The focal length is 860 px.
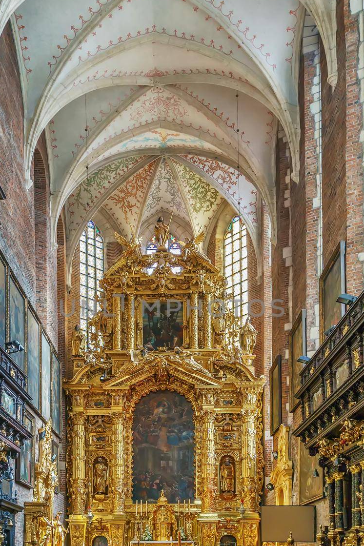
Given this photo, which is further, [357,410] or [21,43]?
[21,43]

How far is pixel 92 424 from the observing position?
32.6 m

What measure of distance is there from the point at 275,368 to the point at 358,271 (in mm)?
12068

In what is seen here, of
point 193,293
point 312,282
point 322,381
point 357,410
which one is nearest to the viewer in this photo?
point 357,410

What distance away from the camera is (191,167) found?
34691mm

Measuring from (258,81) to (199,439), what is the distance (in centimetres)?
1412

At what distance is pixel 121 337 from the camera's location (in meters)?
33.3

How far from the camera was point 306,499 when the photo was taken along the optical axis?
21.5m

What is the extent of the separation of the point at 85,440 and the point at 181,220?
1142 cm

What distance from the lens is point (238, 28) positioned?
2317cm

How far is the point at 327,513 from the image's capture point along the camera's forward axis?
1821 centimetres

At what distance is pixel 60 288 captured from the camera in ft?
112

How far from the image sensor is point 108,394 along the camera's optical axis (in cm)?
3260

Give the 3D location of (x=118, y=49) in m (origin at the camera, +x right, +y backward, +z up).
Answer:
(-1.82, -24.88, 6.37)

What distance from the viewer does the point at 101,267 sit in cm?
3802

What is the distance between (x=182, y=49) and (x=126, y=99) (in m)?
3.76

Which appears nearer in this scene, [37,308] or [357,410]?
[357,410]

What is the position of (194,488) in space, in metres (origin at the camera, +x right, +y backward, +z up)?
(0.46, -31.76, -7.98)

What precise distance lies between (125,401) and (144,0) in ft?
49.9

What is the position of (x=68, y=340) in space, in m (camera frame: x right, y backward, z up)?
(-4.58, -34.71, -2.72)

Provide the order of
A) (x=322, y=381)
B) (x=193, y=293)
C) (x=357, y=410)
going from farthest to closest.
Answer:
(x=193, y=293), (x=322, y=381), (x=357, y=410)

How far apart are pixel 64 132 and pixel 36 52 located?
5.67 meters

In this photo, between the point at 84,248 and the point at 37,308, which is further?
the point at 84,248
